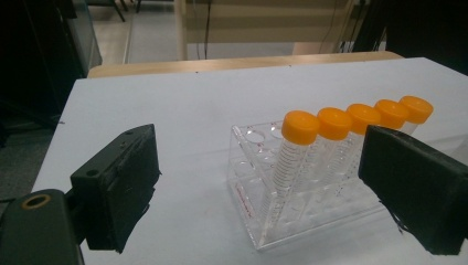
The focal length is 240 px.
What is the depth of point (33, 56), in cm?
107.3
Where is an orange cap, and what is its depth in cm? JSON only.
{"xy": [301, 124], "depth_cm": 13.7}
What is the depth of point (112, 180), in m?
0.065
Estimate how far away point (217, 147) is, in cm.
29.5
